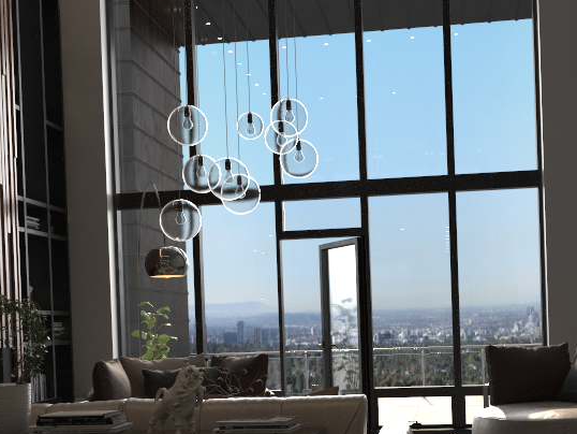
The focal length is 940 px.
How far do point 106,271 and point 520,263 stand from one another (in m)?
4.11

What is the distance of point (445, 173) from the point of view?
30.6 ft

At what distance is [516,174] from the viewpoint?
29.8ft

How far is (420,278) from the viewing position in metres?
9.24

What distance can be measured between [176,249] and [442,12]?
4092mm

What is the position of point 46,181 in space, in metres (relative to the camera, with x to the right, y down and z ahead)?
(-2.32, -0.33, 9.19)

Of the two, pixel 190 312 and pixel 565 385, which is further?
pixel 190 312

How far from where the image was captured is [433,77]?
944 cm

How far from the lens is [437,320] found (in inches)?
361

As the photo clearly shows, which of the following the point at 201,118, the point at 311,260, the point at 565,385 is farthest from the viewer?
the point at 311,260

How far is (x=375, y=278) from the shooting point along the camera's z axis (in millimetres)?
9314

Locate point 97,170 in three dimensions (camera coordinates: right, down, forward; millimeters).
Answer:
(-1922, -453, 9636)

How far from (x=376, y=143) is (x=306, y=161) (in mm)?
3720

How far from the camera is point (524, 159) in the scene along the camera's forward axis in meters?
9.20

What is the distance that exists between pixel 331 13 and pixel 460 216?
2.40m

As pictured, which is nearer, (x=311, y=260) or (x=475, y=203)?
(x=475, y=203)

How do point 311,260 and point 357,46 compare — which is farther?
point 311,260

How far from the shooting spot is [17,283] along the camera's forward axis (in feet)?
26.4

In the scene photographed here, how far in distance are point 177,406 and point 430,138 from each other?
644 cm

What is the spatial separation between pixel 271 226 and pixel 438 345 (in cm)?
205

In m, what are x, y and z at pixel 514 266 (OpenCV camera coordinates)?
(2.20, 0.49, 9.10)

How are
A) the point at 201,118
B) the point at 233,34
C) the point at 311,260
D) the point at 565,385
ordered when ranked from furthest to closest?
1. the point at 311,260
2. the point at 233,34
3. the point at 565,385
4. the point at 201,118

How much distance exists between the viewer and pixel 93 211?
9.59 metres
